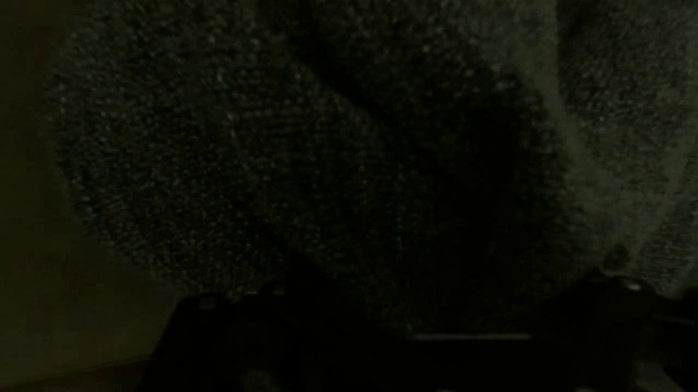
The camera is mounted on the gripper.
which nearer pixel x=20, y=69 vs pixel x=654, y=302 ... Pixel x=654, y=302.
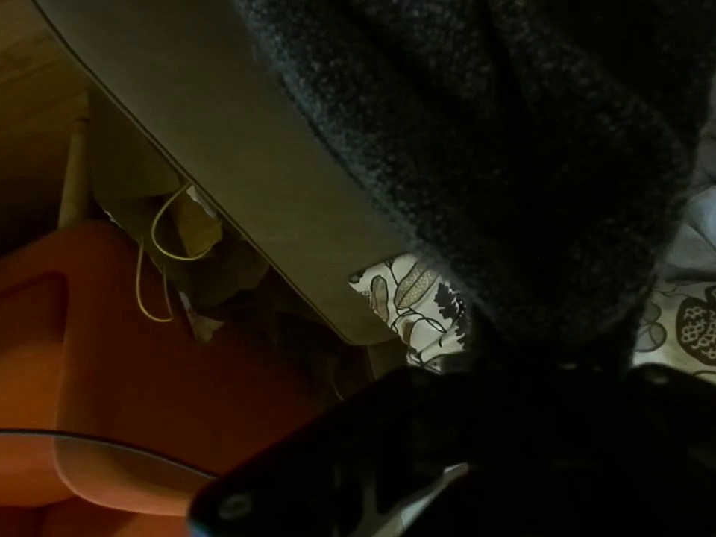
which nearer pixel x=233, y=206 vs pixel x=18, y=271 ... Pixel x=233, y=206.
